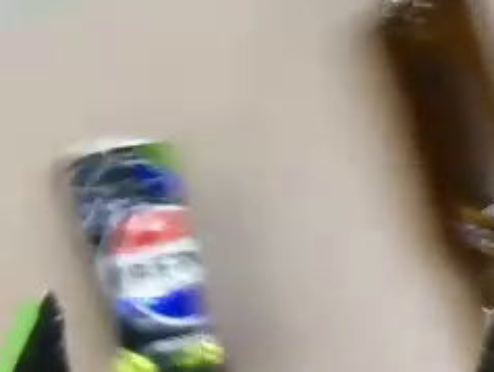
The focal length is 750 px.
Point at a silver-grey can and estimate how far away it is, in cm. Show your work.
Position in the image: (150, 283)
Opposite edges: (99, 294), (203, 273)
Span in the image = sqrt((203 - 99)**2 + (294 - 273)**2) = 106 px
Actual span ~ 3.9 cm
Distance from the camera = focal length * actual span / span in the image = 750 * 3.9 / 106 = 27.6 cm
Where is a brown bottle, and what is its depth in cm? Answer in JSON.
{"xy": [465, 134], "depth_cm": 29.0}
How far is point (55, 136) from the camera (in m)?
0.318
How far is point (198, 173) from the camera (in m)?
0.315
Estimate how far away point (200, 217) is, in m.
0.310
